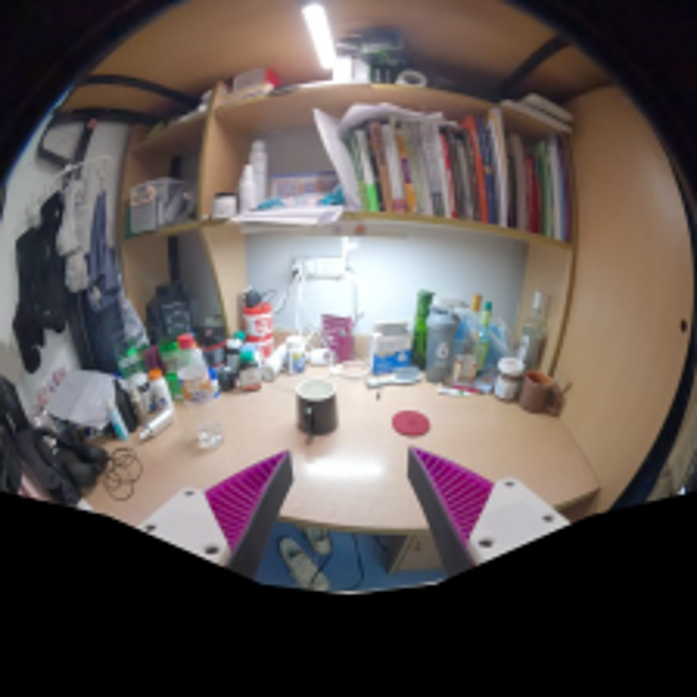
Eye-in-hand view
Estimate how far from the lens the red-capped bottle at pixel [256, 322] is. Answer in centimetres. Round it.
86 centimetres.

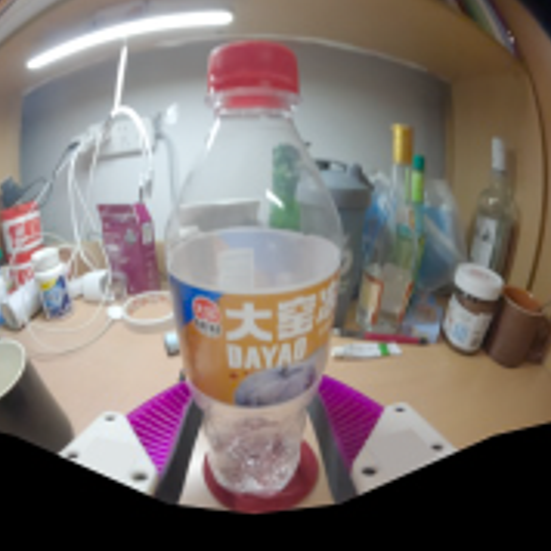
Estimate how far from the lens the red cap at pixel [255, 69] is. Answer in centimetres. Round it.
7 centimetres.

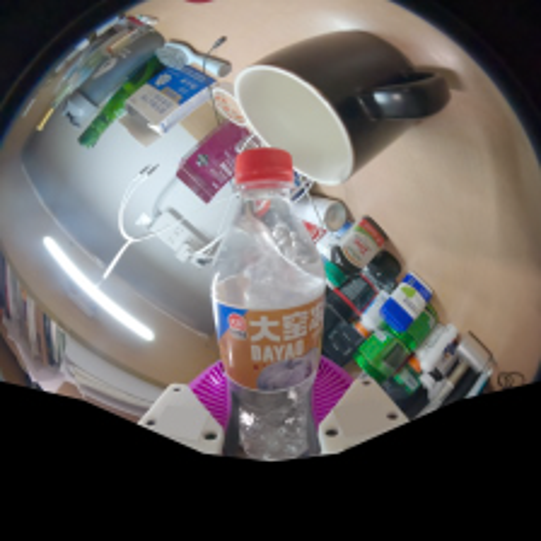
Estimate how far from the lens the point at [312, 332] is. Answer in centimetres. Round it.
9 centimetres.

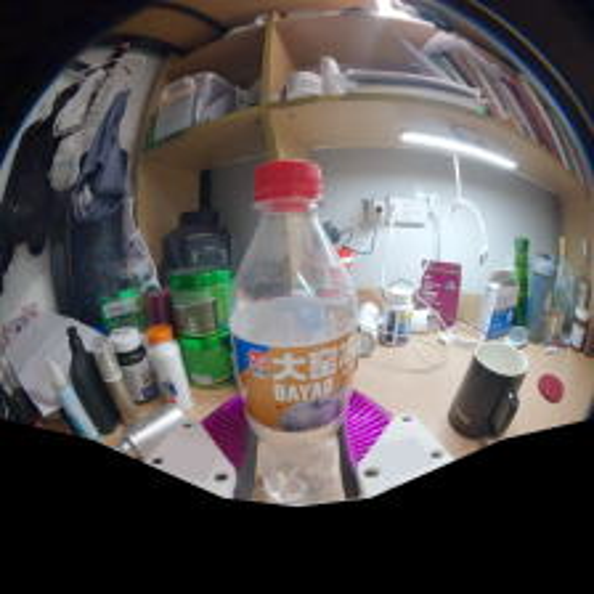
Estimate how far from the lens the green bottle at pixel [200, 300] is. Answer in centimetres. Round it.
29 centimetres.

